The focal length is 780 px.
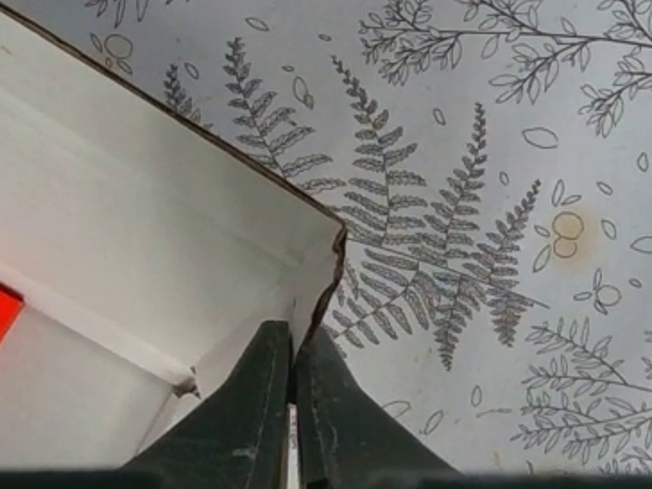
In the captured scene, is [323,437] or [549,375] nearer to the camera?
[323,437]

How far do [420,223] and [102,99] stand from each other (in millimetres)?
119

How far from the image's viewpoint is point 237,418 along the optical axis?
0.094 meters

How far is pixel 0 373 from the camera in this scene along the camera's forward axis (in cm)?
22.0

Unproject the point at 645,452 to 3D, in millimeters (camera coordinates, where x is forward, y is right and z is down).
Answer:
(239, 97, 63)

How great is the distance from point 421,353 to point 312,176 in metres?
0.063

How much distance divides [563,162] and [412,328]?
65 mm

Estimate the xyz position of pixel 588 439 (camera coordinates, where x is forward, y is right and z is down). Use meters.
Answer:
(0.238, 0.080, 0.060)

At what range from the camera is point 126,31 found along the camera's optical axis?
220 millimetres

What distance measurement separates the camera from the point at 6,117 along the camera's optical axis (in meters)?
0.143

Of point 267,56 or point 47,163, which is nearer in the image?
point 47,163

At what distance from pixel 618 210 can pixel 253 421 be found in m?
0.168

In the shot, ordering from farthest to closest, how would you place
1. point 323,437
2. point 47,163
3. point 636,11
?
point 636,11
point 47,163
point 323,437

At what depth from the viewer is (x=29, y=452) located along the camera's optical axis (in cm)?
22.7

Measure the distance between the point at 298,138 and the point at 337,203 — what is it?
2.2 cm

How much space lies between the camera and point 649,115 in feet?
0.735

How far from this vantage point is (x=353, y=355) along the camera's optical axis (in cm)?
23.5

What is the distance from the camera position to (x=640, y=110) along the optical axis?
0.224 meters

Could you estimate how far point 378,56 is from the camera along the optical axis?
0.222m

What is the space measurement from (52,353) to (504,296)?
13.4 cm

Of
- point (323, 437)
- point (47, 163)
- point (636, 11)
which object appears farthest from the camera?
point (636, 11)

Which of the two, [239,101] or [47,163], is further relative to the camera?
[239,101]

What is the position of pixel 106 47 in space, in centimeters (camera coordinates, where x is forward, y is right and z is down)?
(22.1, -6.3, -5.7)
